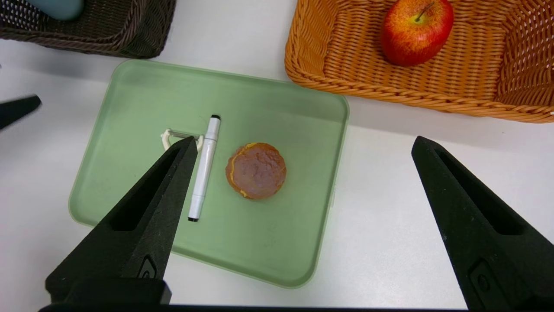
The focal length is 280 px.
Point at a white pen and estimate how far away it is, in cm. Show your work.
Location: (210, 138)
Opposite edges: (192, 221), (215, 114)
Span in the image = sqrt((215 - 192)^2 + (221 - 114)^2) = 109 px
Actual span ≈ 15.4 cm
Depth = focal length * actual span / span in the image = 280 * 15.4 / 109 = 39.6 cm
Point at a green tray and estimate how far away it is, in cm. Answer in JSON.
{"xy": [254, 237], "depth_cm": 37.8}
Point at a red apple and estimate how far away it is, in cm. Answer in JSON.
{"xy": [418, 18], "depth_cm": 31.8}
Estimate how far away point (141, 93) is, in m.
0.45
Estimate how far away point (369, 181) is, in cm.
37.1
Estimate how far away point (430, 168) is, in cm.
10.0
